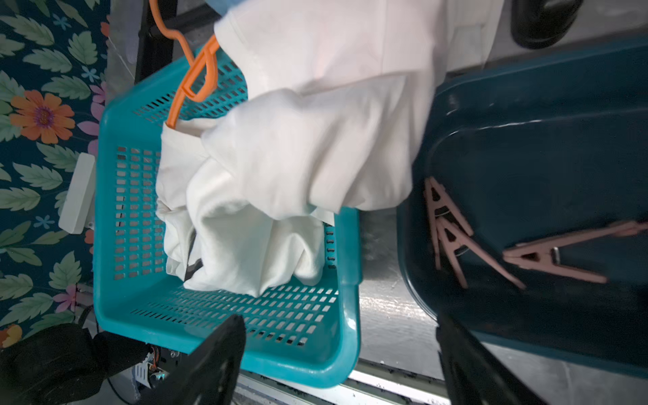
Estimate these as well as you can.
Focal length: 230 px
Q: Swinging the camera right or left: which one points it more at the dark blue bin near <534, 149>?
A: right
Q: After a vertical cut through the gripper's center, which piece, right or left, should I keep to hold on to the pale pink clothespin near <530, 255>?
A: right
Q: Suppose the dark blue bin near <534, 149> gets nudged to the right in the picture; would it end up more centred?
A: no
